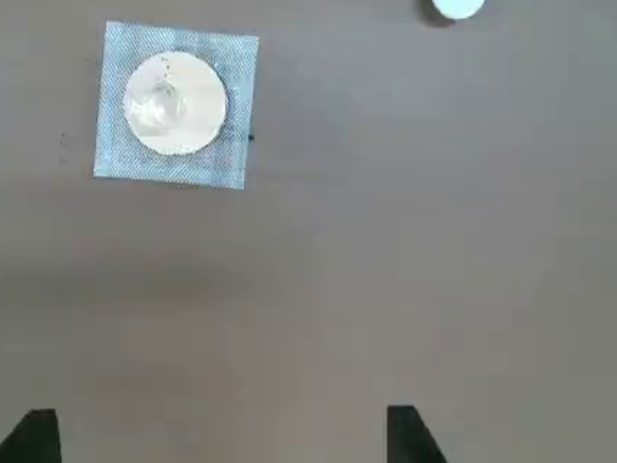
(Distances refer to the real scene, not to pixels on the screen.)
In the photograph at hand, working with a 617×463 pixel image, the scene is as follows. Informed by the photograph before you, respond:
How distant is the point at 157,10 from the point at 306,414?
47.1 centimetres

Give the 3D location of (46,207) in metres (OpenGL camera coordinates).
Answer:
(-0.284, 0.026, -0.578)

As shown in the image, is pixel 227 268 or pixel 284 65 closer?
pixel 284 65

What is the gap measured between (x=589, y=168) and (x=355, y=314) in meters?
0.291

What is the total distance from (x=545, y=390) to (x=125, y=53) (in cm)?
57.1

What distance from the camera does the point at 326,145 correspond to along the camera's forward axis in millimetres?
586

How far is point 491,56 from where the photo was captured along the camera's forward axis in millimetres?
580

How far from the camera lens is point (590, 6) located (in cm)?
57.6

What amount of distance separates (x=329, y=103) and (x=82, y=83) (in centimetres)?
25.8

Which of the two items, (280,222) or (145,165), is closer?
(145,165)

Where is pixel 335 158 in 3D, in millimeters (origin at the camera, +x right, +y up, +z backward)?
(27, 77, -590)

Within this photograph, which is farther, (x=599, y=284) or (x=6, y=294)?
(x=599, y=284)

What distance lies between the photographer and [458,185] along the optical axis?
1.980ft

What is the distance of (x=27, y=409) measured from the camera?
2.037 feet

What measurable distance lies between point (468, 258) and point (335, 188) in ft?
0.541

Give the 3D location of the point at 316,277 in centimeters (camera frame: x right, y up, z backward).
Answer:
(0.8, -5.0, -61.3)

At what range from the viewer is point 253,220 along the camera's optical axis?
1.957ft

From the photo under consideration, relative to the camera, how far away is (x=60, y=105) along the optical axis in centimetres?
55.9

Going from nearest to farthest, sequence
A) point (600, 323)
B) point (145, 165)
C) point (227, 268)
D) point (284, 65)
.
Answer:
point (145, 165), point (284, 65), point (227, 268), point (600, 323)

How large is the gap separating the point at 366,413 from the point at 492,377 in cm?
14.7

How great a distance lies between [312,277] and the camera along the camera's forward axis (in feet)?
2.011

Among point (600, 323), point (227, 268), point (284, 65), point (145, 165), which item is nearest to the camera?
point (145, 165)

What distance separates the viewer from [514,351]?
0.644 metres
